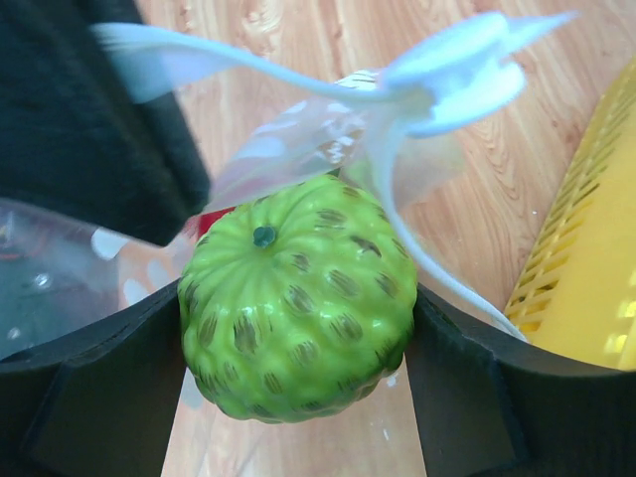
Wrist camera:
[request] Determine the distance from pixel column 443, row 417 to pixel column 490, row 298. In centimeters, please.
[reply] Just about 27.6 centimeters.
[request] How far from the camera would you say pixel column 490, row 298 is (centimeters)?
[reply] It's 34.2 centimeters away.
[request] Estimate how far pixel column 375, row 450 lies from pixel column 560, row 116 in the physical scene. In centimeters, please.
[reply] Somewhere around 37.1 centimeters.
[request] Need the camera-distance difference: pixel column 260, row 104 minus pixel column 375, row 450. In centimeters, please.
[reply] Around 10.2 centimeters deeper.
[request] 10 centimeters: is pixel column 147, row 219 farther than that from the camera? Write 1 for yes and 0 for no.
[reply] 0
[request] Depth comparison between pixel column 214, row 240 and pixel column 560, row 116: which is farther?
[reply] My answer is pixel column 560, row 116.
